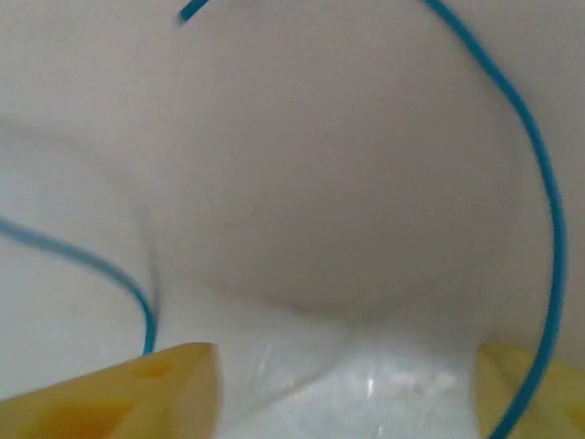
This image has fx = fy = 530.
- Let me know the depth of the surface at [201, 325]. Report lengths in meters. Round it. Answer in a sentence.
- Along the camera's viewing axis, the surface at [201, 325] is 0.12 meters out.
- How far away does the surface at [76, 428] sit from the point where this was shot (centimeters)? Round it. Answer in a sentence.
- Measured from the camera, the surface at [76, 428] is 8 centimeters away.
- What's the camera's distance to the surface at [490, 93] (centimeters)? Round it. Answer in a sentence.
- The camera sees the surface at [490, 93] at a depth of 8 centimeters.
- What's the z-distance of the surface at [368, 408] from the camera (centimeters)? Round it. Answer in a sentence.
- The surface at [368, 408] appears at a camera distance of 11 centimeters.
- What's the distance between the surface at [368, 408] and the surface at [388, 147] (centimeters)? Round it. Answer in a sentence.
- The 3D distance between the surface at [368, 408] and the surface at [388, 147] comes to 5 centimeters.
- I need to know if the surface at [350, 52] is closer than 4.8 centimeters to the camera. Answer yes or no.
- no
